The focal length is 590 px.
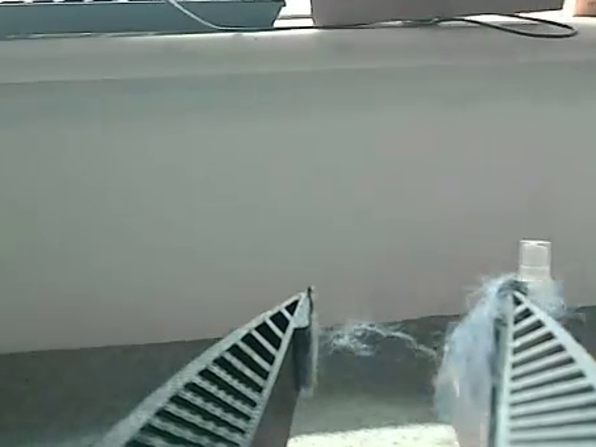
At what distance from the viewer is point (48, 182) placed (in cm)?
49.6

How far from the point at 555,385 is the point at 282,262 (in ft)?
1.445

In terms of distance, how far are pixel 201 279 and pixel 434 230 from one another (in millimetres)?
213

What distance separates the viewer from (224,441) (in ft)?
0.306

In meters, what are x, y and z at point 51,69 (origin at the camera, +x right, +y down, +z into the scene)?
(-0.178, -0.112, 0.443)

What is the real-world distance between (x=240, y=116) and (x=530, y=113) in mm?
242

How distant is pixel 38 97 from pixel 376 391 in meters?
0.346

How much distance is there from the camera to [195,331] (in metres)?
0.553

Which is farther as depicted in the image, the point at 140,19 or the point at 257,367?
the point at 140,19

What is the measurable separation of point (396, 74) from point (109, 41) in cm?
21.7

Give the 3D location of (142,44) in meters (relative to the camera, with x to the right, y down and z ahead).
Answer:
(-0.111, -0.129, 0.433)

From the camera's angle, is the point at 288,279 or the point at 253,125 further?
the point at 288,279

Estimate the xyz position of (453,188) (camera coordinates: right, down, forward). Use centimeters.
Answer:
(13.6, -3.1, 51.3)

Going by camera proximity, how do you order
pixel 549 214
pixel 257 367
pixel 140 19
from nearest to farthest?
pixel 257 367 → pixel 140 19 → pixel 549 214

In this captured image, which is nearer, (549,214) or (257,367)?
(257,367)

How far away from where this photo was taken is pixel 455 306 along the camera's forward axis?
0.556 m

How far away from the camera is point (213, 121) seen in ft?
1.581

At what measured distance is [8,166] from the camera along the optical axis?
490 millimetres

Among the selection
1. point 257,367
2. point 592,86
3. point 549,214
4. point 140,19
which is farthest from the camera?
point 549,214

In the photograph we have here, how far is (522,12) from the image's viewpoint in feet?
1.371

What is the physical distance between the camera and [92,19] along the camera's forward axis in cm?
44.0

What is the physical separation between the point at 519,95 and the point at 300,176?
0.194m

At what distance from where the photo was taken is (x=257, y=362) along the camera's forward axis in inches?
4.40
